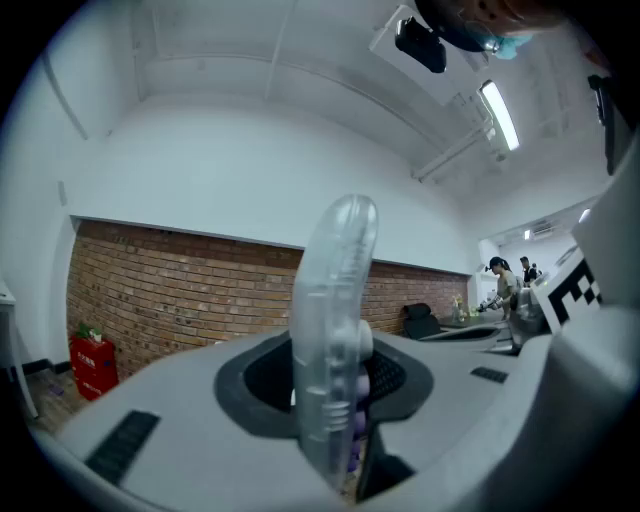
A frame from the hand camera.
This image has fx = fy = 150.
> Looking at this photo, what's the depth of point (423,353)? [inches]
2.4 inches
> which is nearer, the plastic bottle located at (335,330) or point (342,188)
The plastic bottle located at (335,330)
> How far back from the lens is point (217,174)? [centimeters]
86.0 centimeters
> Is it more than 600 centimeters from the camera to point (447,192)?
No
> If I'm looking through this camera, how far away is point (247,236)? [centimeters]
86.8 centimeters
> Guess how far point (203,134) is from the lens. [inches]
33.7 inches
